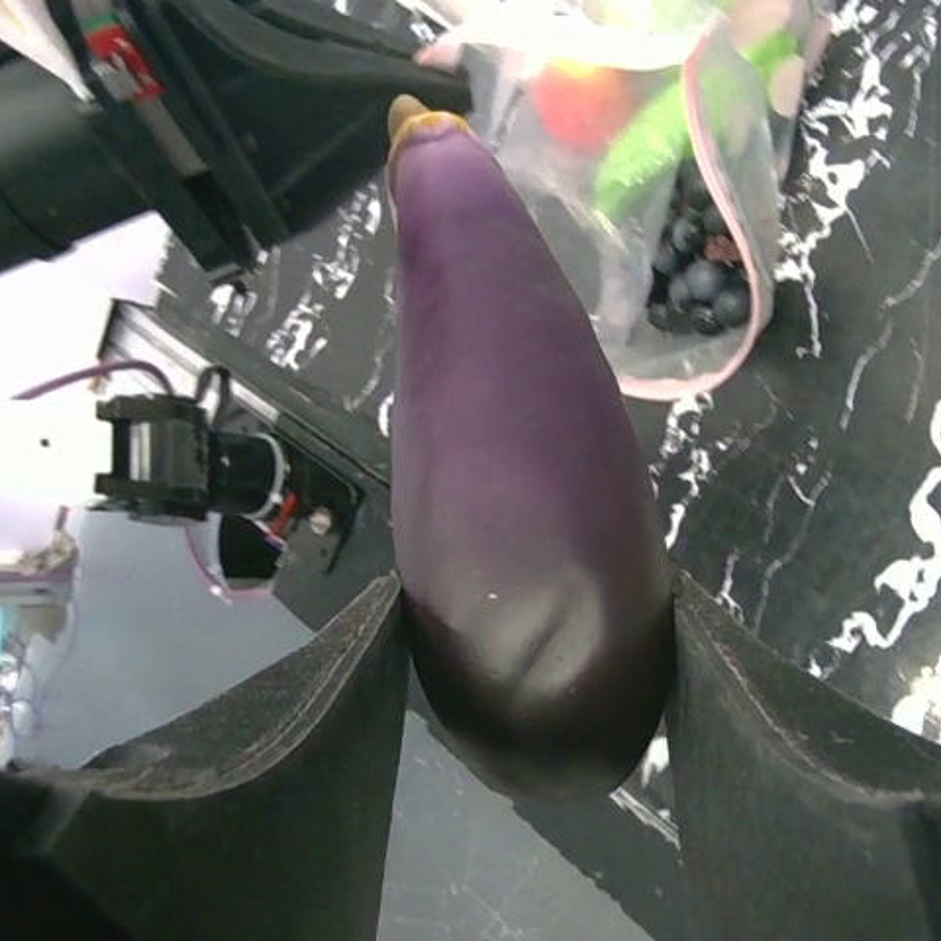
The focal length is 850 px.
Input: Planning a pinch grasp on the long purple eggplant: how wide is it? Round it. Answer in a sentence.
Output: The true width of the long purple eggplant is 4 cm.
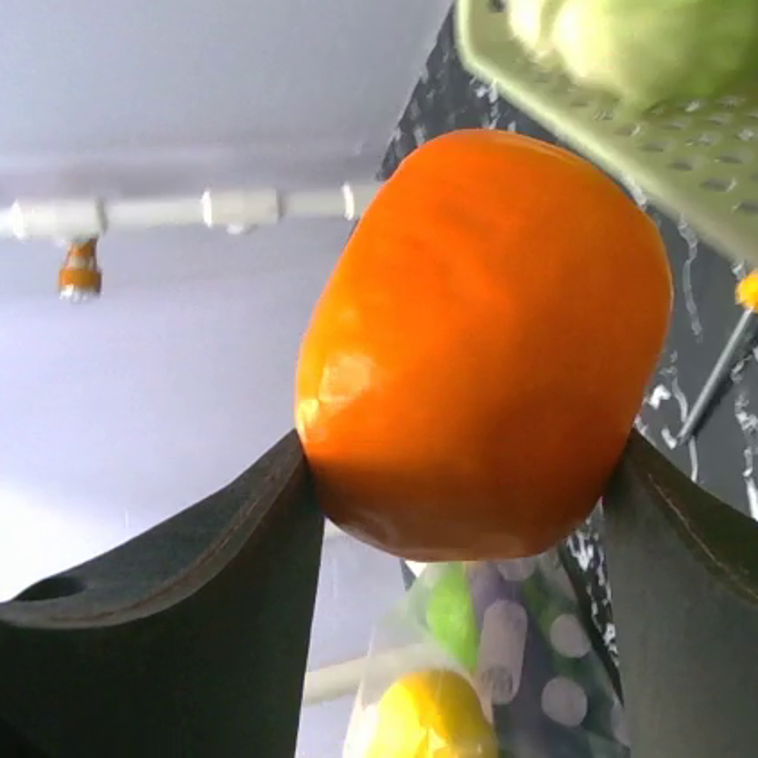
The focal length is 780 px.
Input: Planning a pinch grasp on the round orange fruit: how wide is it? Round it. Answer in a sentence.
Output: The true width of the round orange fruit is 5 cm.
